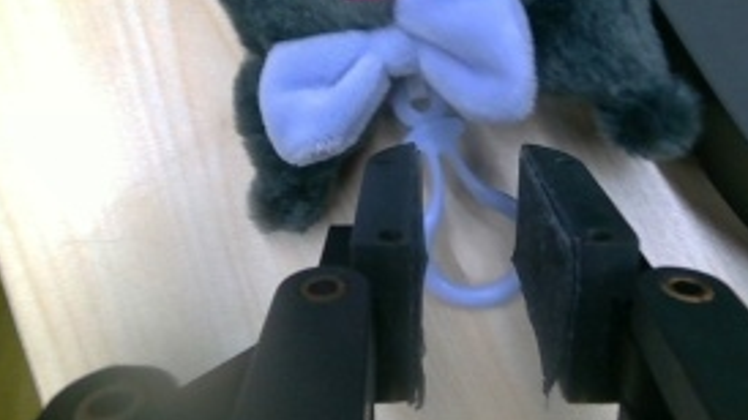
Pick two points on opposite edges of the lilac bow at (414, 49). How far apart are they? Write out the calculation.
Actual span ≈ 4.8 cm
Edges: (260, 82), (528, 26)
Apparent span = √((528 − 260)² + (82 − 26)²) = 274 px
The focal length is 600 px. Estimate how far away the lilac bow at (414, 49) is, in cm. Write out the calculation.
Distance = focal length × actual span / apparent span = 600 × 4.8 / 274 = 10.5 cm
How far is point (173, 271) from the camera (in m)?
0.146
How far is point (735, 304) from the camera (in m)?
0.067
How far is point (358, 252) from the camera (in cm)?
7.5
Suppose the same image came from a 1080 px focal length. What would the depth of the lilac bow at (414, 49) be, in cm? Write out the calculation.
Distance = focal length × actual span / apparent span = 1080 × 4.8 / 274 = 18.9 cm
